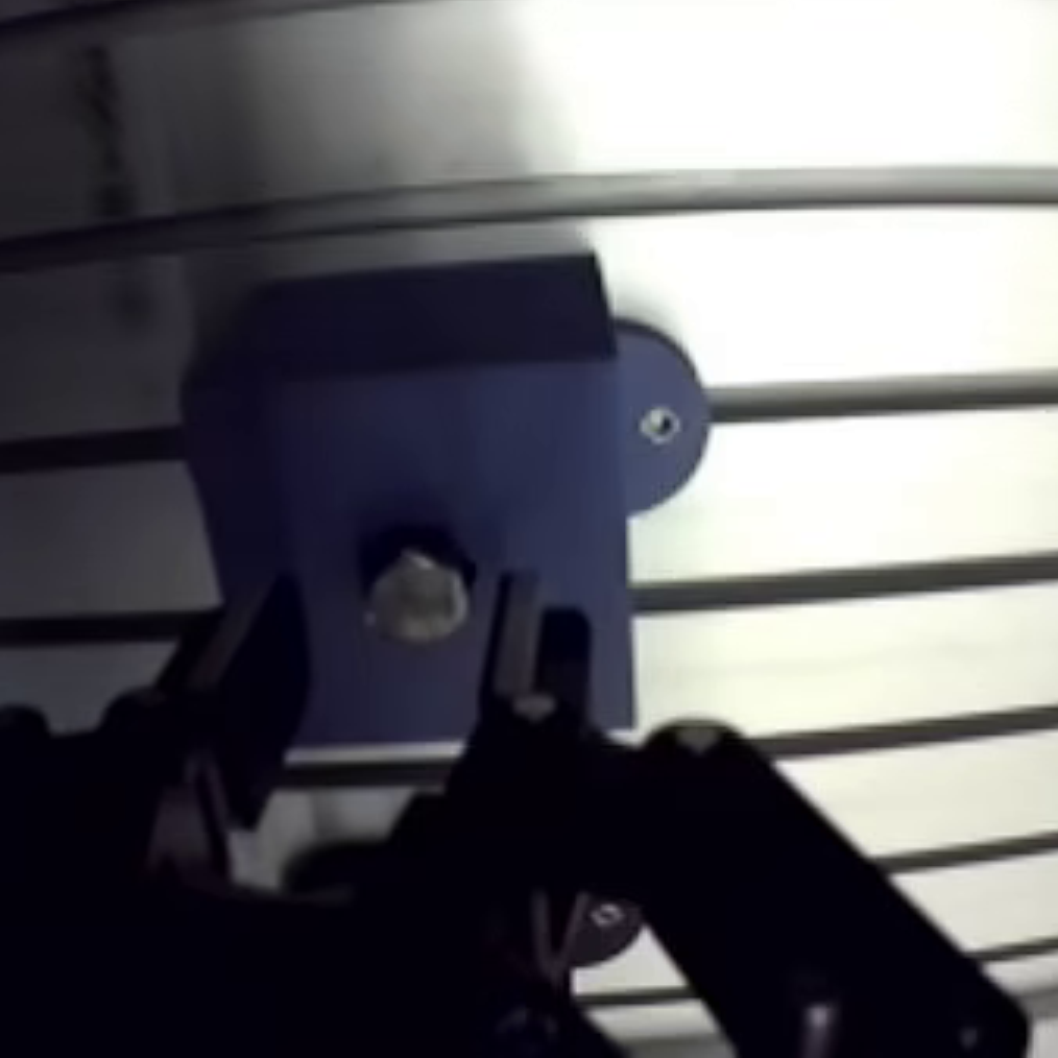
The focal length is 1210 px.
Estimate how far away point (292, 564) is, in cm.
20.7
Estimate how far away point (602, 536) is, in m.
0.21
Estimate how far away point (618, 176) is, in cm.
25.0
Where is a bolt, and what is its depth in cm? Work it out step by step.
Position in the image: (417, 605)
Opposite edges: (367, 597), (467, 597)
Size in the image = 467 - 367 = 100 px
Actual size: about 1.7 cm
Depth = focal length * actual size / size in the image = 1210 * 1.7 / 100 = 20.6 cm
